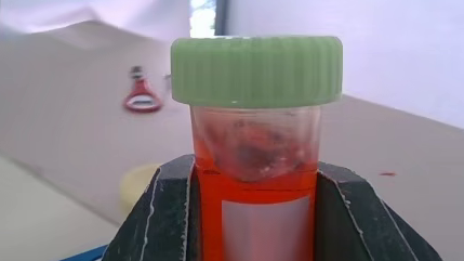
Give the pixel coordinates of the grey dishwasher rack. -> not found
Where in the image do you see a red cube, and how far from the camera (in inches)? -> no red cube in view
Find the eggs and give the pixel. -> not found
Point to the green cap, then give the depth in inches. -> (255, 69), 3 inches
